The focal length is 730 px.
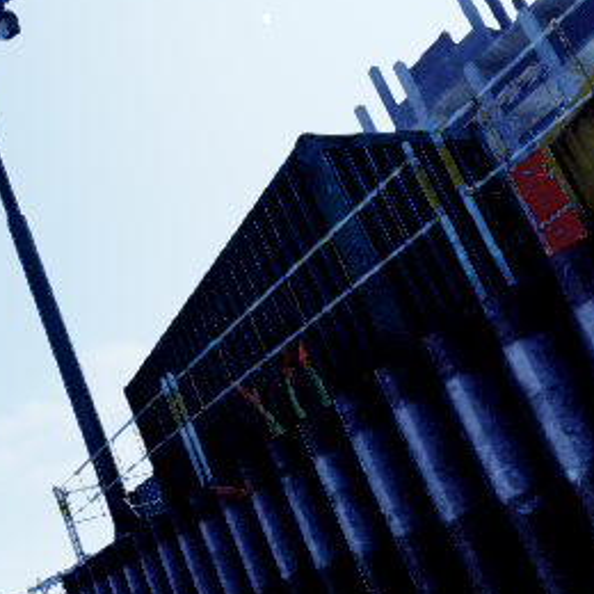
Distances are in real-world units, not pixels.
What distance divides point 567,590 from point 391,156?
4.84 meters

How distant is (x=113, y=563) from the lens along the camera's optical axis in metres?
9.01

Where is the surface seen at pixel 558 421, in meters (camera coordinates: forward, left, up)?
(4.73, -1.58, -0.81)

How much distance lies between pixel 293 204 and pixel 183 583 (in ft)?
14.2

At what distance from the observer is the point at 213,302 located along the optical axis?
366 inches

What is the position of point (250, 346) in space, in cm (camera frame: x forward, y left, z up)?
(872, 59, -63)

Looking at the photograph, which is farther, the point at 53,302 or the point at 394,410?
the point at 53,302

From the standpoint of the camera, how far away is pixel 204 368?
968cm

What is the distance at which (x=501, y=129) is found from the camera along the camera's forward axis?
1967 inches

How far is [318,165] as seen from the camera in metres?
7.43

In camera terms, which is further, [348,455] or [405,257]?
[405,257]

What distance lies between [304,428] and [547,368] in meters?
2.16

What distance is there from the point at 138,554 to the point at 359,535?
3696mm

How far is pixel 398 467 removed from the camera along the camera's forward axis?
18.8 ft

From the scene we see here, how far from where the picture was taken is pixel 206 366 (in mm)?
9669

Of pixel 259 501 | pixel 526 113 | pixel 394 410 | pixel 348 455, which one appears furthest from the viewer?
pixel 526 113

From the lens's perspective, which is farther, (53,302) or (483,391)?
(53,302)

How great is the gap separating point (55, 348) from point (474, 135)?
6548 mm

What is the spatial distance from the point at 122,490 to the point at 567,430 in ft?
24.2

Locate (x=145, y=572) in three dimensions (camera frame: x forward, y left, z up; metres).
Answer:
(8.32, 1.85, -3.37)

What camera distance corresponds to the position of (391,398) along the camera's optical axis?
5617 mm

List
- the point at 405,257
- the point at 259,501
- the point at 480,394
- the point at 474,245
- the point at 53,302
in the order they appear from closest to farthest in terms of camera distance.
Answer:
the point at 480,394 → the point at 259,501 → the point at 405,257 → the point at 474,245 → the point at 53,302

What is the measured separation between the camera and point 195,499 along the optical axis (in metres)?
7.49
